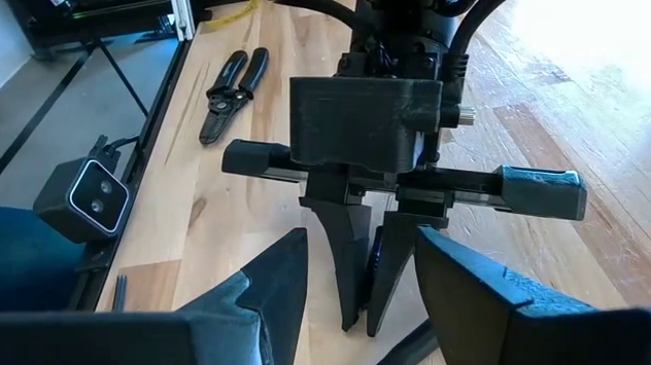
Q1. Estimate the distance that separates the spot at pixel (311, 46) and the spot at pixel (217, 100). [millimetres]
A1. 142

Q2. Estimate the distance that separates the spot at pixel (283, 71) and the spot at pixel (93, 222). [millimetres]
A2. 245

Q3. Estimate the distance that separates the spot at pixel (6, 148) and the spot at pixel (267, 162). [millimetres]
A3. 2157

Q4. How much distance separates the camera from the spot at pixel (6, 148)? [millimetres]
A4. 1682

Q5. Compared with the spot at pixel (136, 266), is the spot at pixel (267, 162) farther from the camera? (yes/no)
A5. No

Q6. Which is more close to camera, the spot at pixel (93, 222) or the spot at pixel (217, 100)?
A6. spot at pixel (93, 222)

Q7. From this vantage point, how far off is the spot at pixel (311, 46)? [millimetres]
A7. 413

